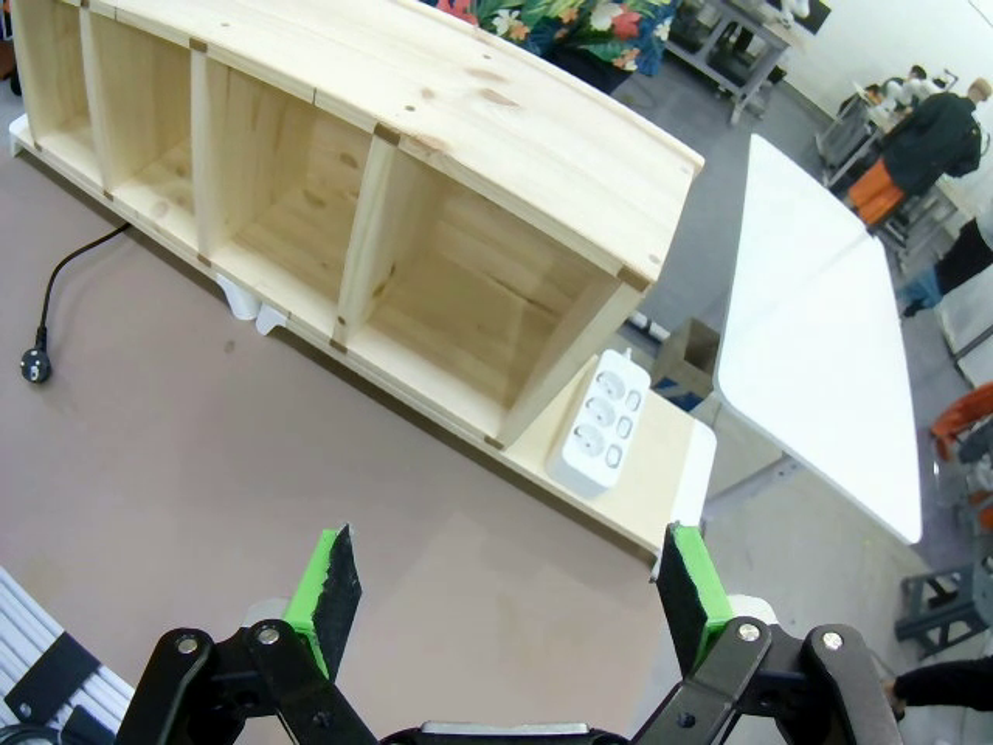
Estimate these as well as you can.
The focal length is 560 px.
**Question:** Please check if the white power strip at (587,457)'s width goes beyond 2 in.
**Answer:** Yes

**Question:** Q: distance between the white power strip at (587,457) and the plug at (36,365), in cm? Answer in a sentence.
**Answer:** In the real scene, the white power strip at (587,457) and the plug at (36,365) are separated by 60.4 cm, point to point.

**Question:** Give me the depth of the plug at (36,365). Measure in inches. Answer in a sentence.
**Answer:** The plug at (36,365) is at a depth of 18.0 in.

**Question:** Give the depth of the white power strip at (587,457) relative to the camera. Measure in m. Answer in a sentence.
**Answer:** The depth of the white power strip at (587,457) is 0.573 m.

